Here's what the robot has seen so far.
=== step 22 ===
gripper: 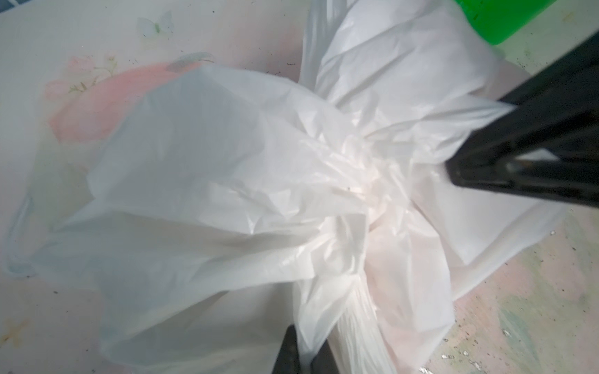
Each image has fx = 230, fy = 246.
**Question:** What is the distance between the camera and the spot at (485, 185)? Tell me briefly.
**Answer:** 3 inches from the camera.

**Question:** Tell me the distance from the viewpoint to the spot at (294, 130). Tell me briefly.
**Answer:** Looks like 3 inches.

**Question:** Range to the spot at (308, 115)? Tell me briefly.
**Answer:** Roughly 3 inches.

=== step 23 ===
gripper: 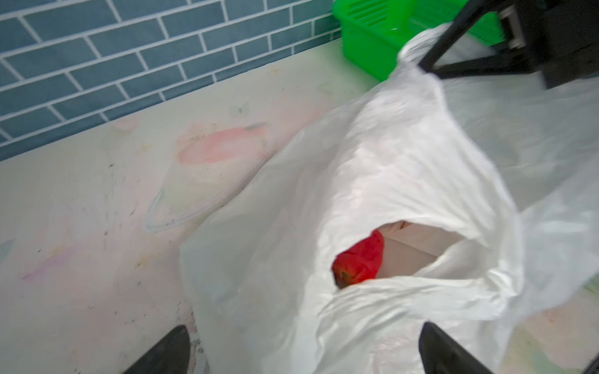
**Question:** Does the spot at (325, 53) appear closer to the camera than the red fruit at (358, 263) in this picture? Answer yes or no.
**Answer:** No.

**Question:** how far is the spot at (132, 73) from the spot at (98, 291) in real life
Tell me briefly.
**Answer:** approx 15 inches

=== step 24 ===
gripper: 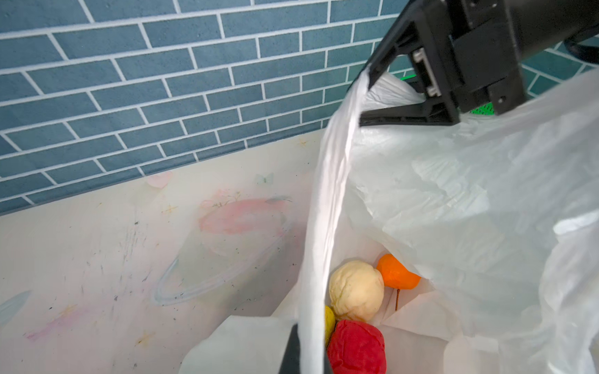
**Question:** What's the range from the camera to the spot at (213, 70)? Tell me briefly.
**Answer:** The depth is 18 inches.

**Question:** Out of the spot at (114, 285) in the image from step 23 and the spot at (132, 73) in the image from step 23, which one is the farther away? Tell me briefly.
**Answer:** That's the spot at (132, 73) in the image from step 23.

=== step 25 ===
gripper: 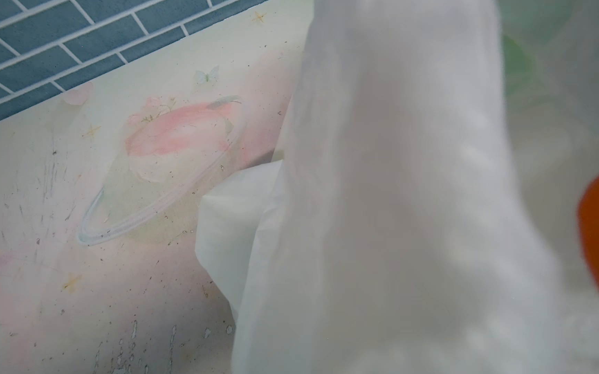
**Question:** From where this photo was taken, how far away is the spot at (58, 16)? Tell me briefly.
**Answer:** It's roughly 14 inches from the lens.

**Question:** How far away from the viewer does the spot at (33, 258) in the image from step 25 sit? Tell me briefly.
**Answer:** I'd say 11 inches.

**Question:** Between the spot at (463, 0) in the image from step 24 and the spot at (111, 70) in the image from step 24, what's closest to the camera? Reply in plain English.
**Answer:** Looks like the spot at (463, 0) in the image from step 24.

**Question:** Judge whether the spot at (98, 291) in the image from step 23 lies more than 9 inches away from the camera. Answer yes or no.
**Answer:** Yes.

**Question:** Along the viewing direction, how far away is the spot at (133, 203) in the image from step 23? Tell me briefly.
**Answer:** Looks like 15 inches.

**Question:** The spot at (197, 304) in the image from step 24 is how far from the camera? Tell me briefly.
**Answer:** 13 inches, roughly.

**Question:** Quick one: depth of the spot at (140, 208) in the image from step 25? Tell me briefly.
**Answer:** Roughly 12 inches from the viewpoint.

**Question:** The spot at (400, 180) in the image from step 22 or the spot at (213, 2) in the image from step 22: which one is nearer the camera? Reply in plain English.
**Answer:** Should be the spot at (400, 180) in the image from step 22.

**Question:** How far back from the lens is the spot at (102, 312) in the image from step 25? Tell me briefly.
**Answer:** Around 10 inches.

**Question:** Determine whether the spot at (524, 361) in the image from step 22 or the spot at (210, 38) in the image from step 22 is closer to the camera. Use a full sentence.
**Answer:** That would be the spot at (524, 361) in the image from step 22.

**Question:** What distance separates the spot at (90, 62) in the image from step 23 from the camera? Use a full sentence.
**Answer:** The spot at (90, 62) in the image from step 23 sits about 17 inches away.

